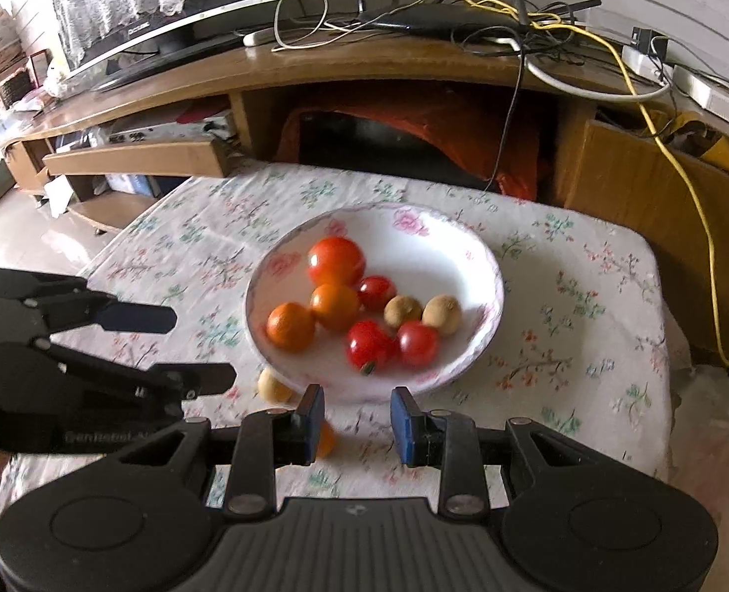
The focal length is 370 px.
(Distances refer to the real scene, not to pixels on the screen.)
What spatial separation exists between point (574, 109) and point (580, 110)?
0.076 feet

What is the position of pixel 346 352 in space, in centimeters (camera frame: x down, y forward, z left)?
(3.6, 23.4, 1.1)

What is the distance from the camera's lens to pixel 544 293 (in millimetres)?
272

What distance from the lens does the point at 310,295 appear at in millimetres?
288

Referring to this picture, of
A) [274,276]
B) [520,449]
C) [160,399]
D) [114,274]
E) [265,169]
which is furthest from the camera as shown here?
[265,169]

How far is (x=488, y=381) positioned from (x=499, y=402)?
0.02 meters

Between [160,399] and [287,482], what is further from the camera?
[287,482]

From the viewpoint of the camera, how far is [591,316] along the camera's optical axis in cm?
24.9

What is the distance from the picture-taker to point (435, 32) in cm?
36.7

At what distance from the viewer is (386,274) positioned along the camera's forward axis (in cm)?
29.7

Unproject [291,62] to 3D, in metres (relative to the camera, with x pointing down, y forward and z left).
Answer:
(-0.261, 0.348, 0.079)

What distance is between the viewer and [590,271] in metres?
0.28

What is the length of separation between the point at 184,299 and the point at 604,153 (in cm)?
41.3

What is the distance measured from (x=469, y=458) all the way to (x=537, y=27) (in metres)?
0.51

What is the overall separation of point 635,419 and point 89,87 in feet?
4.61

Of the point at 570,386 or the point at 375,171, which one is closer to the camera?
the point at 570,386

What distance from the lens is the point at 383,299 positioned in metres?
0.26

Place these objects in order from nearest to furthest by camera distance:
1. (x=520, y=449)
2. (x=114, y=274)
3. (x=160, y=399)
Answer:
(x=520, y=449)
(x=160, y=399)
(x=114, y=274)

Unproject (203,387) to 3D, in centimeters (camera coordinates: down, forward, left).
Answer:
(4.6, 16.9, 8.1)

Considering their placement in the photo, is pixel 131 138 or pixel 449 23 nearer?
pixel 449 23

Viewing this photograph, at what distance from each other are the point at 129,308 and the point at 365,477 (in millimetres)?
171

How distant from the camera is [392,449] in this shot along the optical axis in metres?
0.21

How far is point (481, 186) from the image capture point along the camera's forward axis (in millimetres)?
430
